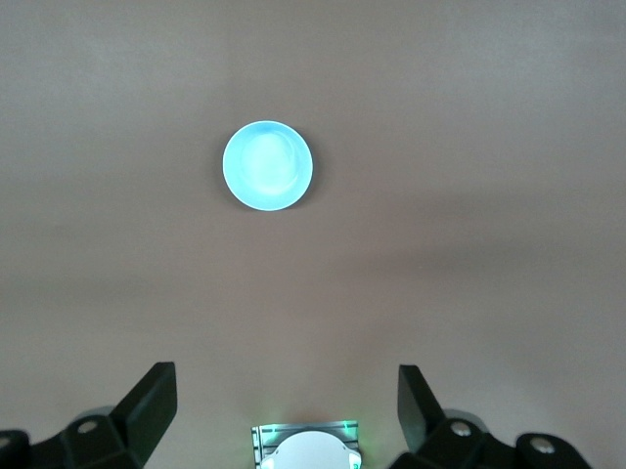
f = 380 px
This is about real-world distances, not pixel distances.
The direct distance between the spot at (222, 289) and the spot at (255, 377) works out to 17.5 centimetres.
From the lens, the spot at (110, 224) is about 56.3 centimetres away.
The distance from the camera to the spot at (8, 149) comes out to 52.4 centimetres.
